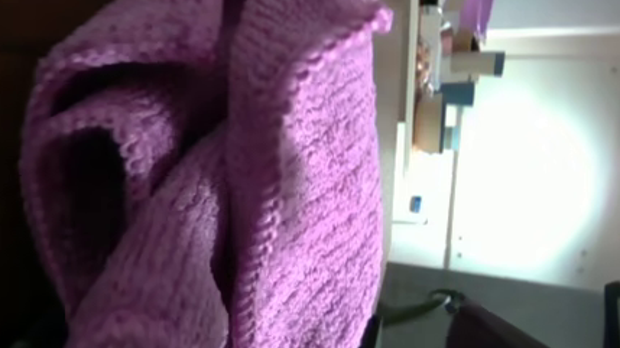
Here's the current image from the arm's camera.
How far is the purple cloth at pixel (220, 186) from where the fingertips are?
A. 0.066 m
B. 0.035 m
B
